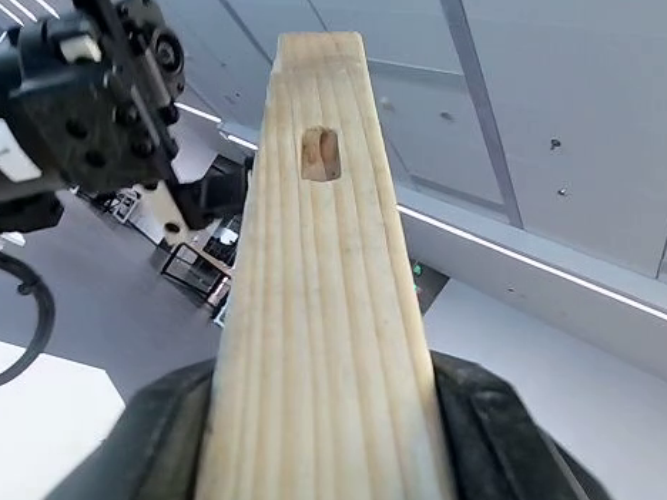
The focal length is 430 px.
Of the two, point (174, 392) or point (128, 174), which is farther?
point (128, 174)

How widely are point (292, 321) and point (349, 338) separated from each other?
1.3 centimetres

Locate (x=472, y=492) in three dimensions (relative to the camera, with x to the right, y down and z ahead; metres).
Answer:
(0.021, 0.036, 0.060)

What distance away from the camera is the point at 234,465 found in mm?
67

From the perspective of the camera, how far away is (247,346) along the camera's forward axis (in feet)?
0.276

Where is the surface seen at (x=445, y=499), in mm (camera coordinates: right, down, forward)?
(17, 38, 62)

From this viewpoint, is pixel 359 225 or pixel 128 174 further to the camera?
pixel 128 174

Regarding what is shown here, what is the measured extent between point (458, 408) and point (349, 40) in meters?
0.154

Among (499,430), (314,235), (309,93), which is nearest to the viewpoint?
(499,430)

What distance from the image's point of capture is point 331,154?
129 millimetres

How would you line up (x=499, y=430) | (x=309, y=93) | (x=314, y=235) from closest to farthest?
(x=499, y=430) < (x=314, y=235) < (x=309, y=93)

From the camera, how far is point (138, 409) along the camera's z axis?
0.223 feet

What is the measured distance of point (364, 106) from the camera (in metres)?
0.145

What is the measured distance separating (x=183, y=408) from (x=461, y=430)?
4.6 centimetres

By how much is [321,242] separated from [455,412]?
0.168 ft

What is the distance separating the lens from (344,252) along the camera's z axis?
0.102 metres

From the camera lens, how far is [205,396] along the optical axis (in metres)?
0.078

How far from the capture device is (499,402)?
67 millimetres

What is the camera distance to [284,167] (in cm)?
12.5

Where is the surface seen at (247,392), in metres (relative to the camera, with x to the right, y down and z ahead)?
(-0.016, 0.026, 0.077)

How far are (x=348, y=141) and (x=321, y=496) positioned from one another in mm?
98
